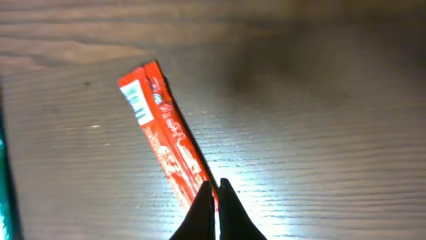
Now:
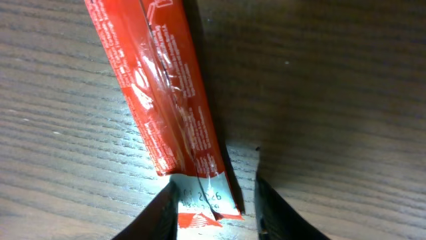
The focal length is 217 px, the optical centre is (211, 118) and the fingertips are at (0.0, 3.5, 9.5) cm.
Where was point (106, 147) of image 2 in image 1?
[163, 209]
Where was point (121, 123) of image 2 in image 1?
[168, 194]
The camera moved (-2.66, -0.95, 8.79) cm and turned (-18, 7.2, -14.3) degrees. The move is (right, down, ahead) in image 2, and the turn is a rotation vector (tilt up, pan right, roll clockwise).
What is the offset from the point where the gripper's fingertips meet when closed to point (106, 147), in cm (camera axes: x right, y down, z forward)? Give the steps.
Same point in image 1: (163, 209)
Lens distortion: small
Without the rotation = (163, 209) rotated by (18, -7.2, 14.3) degrees = (125, 121)
Disparity in y = 121 - 147 = -26 px
Pixels from centre = 121 - 118 = 3 px
Depth = (focal length × move down - pixels from centre × move ahead) / disparity = (217 × (-0.95) - 3 × 8.79) / (-26) = (-206.15 - 26.37) / (-26) = -232.52 / (-26) = 8.9 cm
Right of the camera = (x - centre x) × depth / focal length = (106 - 211) × 8.9 / 217 = -4.3 cm
Down from the camera = (y - centre y) × depth / focal length = (147 - 118) × 8.9 / 217 = 1.2 cm
From the fingertips = (right, down, depth) - fingertips = (-4.3, 1.2, 8.9) - (0.0, 3.5, 9.5) = (-4.3, -2.3, -0.6) cm
If I closed now, would that point be between the fingertips? no
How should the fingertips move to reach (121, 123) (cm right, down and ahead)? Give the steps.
Same point in image 1: (168, 194)
Lens distortion: small
Without the rotation = (168, 194) rotated by (18, -7.2, 14.3) degrees = (133, 109)
Disparity in y = 109 - 123 = -14 px
Pixels from centre = 109 - 118 = -9 px
Depth = (focal length × move down - pixels from centre × move ahead) / disparity = (217 × (-0.95) - (-9) × 8.79) / (-14) = (-206.15 - (-79.11)) / (-14) = -127.04 / (-14) = 9.1 cm
Right of the camera = (x - centre x) × depth / focal length = (121 - 211) × 9.1 / 217 = -3.8 cm
Down from the camera = (y - centre y) × depth / focal length = (123 - 118) × 9.1 / 217 = 0.2 cm
From the fingertips = (right, down, depth) - fingertips = (-3.8, 0.2, 9.1) - (0.0, 3.5, 9.5) = (-3.8, -3.3, -0.4) cm
If I closed now, would that point be between the fingertips? no
